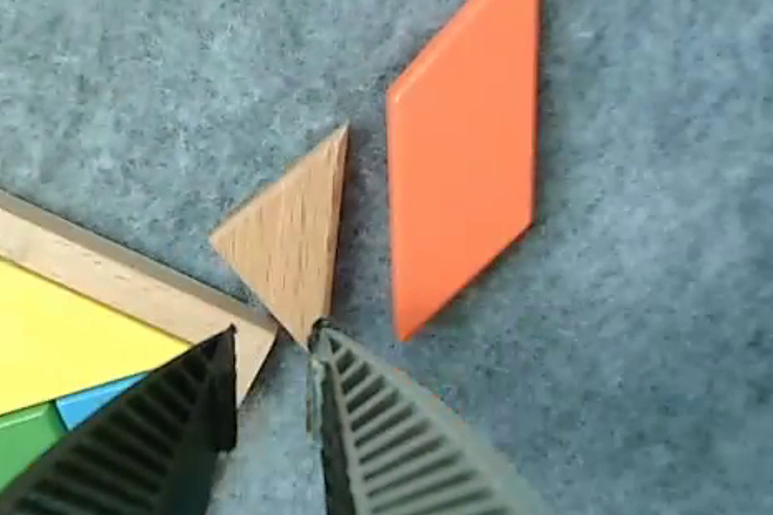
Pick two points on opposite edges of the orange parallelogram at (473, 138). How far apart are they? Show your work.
Real span: about 2.6 cm
Edges: (388, 137), (537, 140)
Span in the image = sqrt((537 - 388)^2 + (140 - 137)^2) = 149 px
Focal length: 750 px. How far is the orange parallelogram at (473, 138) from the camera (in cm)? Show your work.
Depth = focal length * real span / span in the image = 750 * 2.6 / 149 = 13.1 cm
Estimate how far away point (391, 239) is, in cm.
14.7
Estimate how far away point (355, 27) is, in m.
0.13
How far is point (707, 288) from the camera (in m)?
0.15
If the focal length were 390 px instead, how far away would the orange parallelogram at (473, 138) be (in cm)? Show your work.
Depth = focal length * real span / span in the image = 390 * 2.6 / 149 = 6.8 cm
